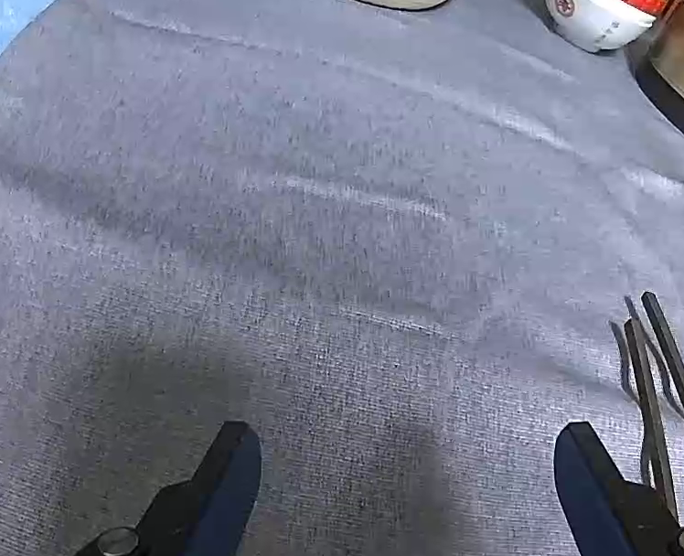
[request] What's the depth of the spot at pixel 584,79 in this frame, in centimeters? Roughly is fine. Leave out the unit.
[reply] 43
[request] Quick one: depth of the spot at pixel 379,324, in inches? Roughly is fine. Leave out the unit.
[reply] 8
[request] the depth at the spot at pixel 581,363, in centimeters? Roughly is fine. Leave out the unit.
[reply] 22
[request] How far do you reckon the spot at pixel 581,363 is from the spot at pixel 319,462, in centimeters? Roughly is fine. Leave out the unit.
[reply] 12
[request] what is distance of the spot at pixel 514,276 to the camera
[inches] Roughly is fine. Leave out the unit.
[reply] 10
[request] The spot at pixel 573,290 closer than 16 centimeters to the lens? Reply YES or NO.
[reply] NO
